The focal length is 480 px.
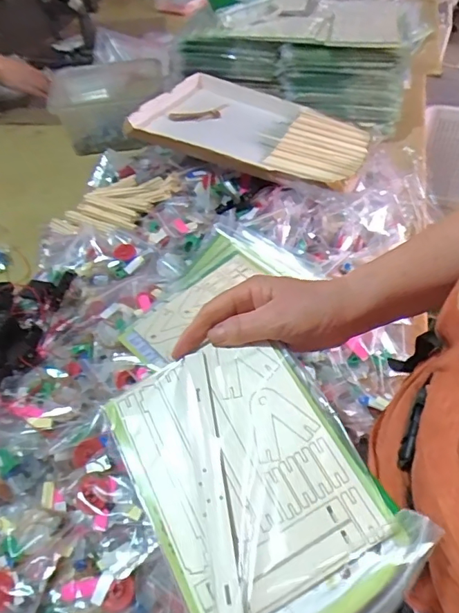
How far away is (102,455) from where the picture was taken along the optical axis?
502mm

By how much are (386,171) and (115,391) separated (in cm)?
64.0

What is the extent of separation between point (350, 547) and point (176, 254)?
0.513 m

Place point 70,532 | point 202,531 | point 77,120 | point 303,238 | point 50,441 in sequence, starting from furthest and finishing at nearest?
point 77,120 > point 303,238 > point 50,441 > point 70,532 > point 202,531

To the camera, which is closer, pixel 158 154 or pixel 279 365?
pixel 279 365

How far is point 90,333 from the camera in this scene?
0.634 metres

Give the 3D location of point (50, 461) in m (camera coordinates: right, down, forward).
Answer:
(-0.195, 0.169, 0.528)

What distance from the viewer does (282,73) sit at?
40.66 inches

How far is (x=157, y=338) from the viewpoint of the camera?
1.916ft

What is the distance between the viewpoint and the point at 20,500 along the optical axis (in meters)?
0.500

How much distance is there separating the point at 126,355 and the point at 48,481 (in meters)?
0.158

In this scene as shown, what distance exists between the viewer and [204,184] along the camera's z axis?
84.1cm

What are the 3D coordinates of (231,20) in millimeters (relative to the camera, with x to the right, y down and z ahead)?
(5, -639, 1082)

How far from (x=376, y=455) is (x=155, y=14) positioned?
7.466 feet

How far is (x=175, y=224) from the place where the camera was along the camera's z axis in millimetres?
777

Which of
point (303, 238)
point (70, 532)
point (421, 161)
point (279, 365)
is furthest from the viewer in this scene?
point (421, 161)

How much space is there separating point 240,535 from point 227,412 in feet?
0.269

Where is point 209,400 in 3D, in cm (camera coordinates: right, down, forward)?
(-1.5, 6.9, 35.7)

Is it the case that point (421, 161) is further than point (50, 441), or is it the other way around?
point (421, 161)

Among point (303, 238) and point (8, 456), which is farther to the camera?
point (303, 238)

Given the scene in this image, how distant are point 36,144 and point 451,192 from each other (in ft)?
4.044

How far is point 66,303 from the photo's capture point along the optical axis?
0.714m

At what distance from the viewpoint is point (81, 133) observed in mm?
1139
